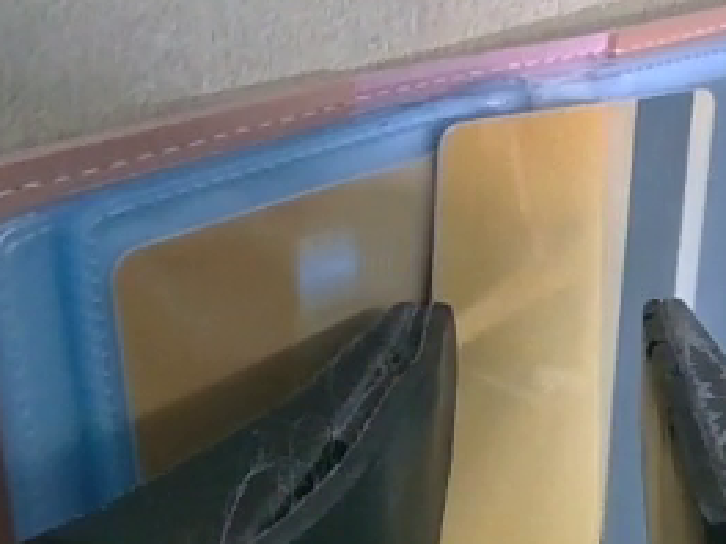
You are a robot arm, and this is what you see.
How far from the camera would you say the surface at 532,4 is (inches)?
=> 6.3
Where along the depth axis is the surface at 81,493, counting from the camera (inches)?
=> 5.5
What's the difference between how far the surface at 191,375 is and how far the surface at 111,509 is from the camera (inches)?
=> 2.2
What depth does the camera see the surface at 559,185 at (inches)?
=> 6.6
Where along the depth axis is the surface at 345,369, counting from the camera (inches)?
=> 4.7
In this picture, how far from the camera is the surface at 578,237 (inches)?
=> 6.9
